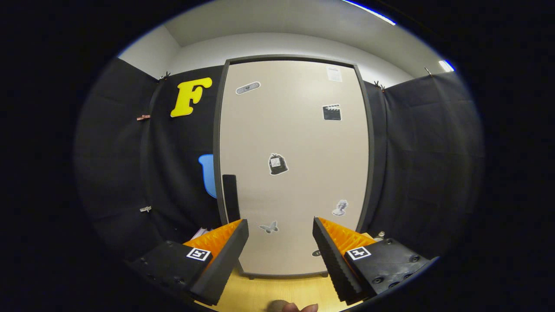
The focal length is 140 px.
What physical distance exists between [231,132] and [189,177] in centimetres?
57.6

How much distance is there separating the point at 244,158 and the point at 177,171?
61.8 cm

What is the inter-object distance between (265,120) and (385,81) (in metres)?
1.438

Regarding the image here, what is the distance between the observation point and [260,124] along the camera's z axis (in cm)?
29.7

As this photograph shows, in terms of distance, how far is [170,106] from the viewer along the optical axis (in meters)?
0.606

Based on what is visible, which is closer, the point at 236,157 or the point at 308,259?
the point at 236,157

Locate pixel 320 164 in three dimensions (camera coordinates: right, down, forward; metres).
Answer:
(0.086, 0.006, 0.303)

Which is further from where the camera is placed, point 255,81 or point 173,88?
point 173,88

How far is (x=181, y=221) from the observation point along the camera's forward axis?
65.9cm

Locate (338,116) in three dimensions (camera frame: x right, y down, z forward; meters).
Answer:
(0.131, -0.119, 0.293)

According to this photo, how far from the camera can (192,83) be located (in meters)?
0.619

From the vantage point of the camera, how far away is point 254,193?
0.310 metres

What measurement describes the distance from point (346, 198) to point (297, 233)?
16.1 cm

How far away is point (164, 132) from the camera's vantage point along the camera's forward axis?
24.01 inches

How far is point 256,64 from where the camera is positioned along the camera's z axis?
0.283 m

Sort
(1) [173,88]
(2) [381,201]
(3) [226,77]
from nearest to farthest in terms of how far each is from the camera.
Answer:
(3) [226,77], (1) [173,88], (2) [381,201]

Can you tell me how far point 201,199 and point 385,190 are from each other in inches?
48.73

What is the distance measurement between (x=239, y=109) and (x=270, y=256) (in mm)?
476

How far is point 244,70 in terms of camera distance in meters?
0.285

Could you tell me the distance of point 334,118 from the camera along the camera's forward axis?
0.963 ft

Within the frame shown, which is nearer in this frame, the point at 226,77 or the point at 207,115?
the point at 226,77

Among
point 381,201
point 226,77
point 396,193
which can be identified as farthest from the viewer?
point 381,201

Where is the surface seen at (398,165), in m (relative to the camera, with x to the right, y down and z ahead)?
(0.817, 0.033, 0.741)
